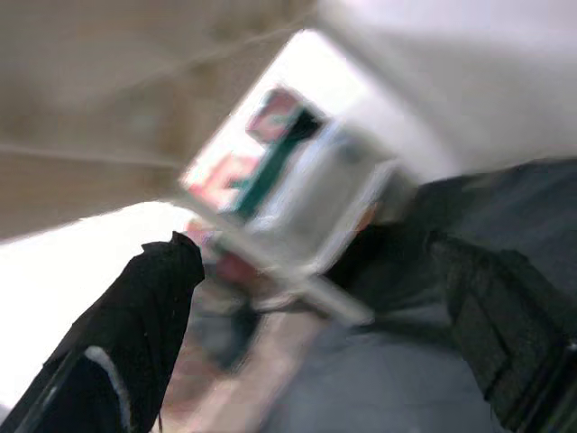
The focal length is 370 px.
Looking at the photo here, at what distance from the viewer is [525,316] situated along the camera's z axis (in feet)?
0.221

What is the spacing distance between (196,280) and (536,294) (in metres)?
0.081

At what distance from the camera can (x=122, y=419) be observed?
0.217 feet

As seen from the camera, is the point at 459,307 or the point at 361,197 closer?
the point at 459,307

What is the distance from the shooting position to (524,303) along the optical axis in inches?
2.69

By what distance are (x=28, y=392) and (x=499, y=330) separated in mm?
86

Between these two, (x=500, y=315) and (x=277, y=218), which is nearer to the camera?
(x=500, y=315)

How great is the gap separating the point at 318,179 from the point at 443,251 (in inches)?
29.63

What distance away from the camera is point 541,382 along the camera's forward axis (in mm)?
64

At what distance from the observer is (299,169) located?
84.5cm

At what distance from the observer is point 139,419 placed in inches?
2.81

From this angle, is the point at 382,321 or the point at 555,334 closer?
the point at 555,334

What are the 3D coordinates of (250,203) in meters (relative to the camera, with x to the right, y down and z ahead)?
(-0.103, -0.030, 0.922)

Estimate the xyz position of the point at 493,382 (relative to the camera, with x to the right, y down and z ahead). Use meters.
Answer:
(0.043, 0.035, 0.077)

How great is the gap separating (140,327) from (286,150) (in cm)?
89.1

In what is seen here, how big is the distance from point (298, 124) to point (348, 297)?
444 mm

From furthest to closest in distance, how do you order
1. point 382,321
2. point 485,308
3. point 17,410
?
point 382,321 > point 485,308 > point 17,410

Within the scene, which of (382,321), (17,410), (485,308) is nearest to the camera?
(17,410)

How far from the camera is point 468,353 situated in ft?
0.289

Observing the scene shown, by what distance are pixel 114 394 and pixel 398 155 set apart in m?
0.853

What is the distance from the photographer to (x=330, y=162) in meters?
0.853

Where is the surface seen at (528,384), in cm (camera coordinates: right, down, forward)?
(4.4, 3.1, 6.7)

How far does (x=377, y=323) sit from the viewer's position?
31.23 inches
